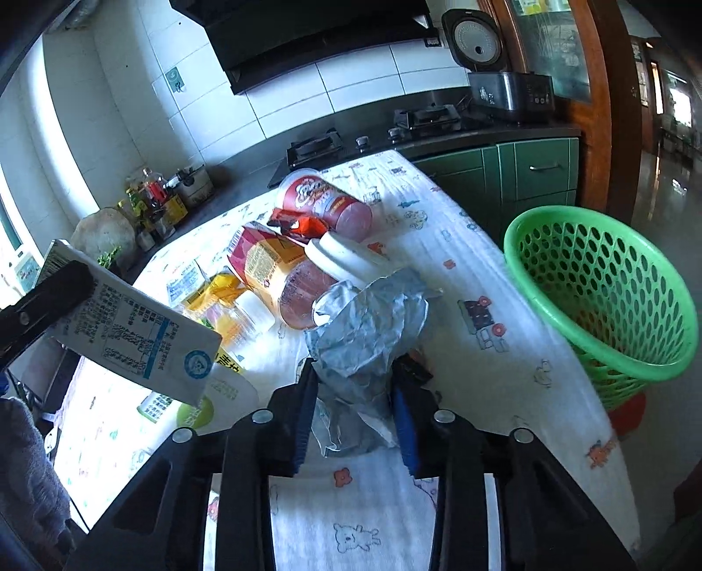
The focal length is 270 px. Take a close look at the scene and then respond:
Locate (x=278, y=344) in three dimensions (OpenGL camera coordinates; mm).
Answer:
(-66, -42, -243)

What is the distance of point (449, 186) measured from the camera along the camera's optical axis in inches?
28.43

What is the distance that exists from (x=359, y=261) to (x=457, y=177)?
700 mm

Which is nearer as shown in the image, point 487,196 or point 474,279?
point 474,279

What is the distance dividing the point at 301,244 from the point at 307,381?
16.2 centimetres

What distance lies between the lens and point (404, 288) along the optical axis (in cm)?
12.0

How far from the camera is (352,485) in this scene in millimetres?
136

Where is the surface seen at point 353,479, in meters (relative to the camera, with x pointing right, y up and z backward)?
(0.002, -0.110, -0.139)

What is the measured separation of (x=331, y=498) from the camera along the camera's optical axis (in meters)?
0.13

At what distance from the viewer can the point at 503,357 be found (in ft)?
0.53

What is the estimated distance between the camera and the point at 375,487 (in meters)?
0.13

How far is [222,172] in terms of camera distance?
109.6 cm

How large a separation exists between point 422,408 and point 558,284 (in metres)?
0.39

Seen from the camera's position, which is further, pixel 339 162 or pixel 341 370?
pixel 339 162

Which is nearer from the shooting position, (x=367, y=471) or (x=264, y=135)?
(x=367, y=471)

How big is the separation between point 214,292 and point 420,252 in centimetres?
23.2

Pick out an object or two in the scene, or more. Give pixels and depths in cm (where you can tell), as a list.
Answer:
- white lid (342, 259): 17.6 cm
- green plastic basket (605, 289)

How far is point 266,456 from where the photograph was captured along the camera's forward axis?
0.06 m
